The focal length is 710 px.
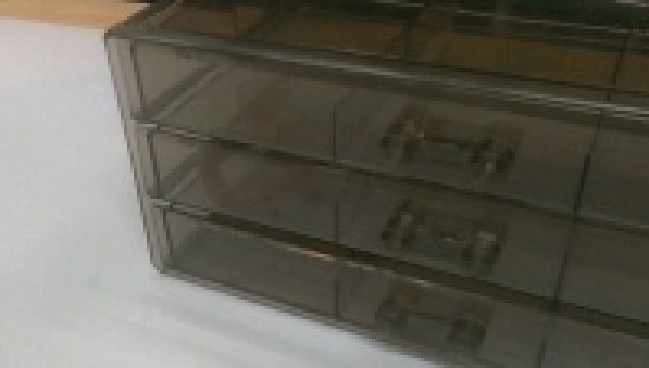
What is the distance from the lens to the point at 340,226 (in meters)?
0.235

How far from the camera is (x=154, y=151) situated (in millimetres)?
253

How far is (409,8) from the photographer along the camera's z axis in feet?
1.022

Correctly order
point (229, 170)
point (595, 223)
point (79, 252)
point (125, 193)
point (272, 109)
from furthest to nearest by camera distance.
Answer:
point (125, 193)
point (79, 252)
point (229, 170)
point (272, 109)
point (595, 223)

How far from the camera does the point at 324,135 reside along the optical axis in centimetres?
22.0

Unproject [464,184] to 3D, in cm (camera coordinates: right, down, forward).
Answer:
(3.9, 0.0, 20.6)

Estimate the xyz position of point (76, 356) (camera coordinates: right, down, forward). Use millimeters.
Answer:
(-91, 64, 251)

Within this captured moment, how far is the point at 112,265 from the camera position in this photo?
293mm

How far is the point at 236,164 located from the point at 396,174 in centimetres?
5.7

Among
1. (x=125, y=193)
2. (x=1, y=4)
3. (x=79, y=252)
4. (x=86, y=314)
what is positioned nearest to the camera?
(x=86, y=314)

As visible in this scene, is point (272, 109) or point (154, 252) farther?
point (154, 252)

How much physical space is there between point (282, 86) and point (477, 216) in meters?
0.070

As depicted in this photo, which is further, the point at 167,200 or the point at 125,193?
the point at 125,193

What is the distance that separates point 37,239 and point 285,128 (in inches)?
5.88

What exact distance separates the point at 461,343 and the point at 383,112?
84 millimetres

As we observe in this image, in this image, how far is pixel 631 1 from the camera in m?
0.276

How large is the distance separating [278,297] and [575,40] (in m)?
0.151

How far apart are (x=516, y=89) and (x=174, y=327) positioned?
150 millimetres

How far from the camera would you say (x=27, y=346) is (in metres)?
0.255

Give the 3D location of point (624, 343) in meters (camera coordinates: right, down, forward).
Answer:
(0.088, 0.047, 0.214)

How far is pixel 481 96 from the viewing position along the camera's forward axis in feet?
0.637

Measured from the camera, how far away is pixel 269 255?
0.256 meters

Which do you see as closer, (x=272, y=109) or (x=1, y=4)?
(x=272, y=109)
